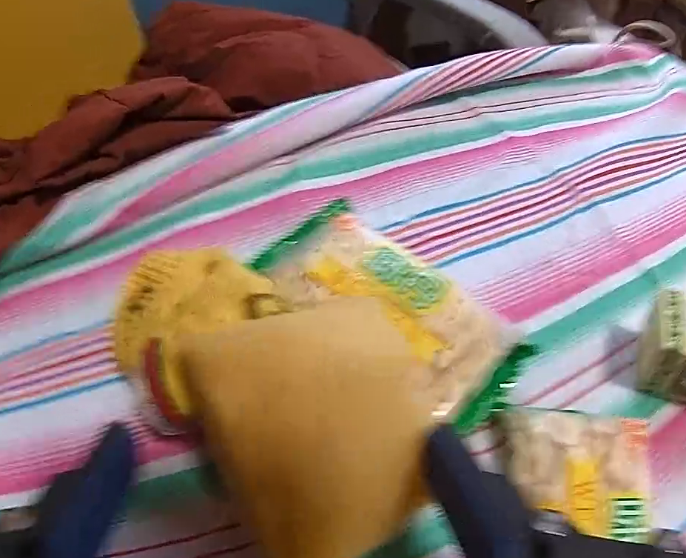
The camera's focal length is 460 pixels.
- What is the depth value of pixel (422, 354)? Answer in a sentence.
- In this image, the depth of pixel (422, 354) is roughly 0.149 m.
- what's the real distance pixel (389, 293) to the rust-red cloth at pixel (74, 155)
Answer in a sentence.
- The rust-red cloth at pixel (74, 155) lies at a distance from pixel (389, 293) of about 0.189 m.
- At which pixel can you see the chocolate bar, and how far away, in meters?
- I don't see the chocolate bar anywhere in the frame.
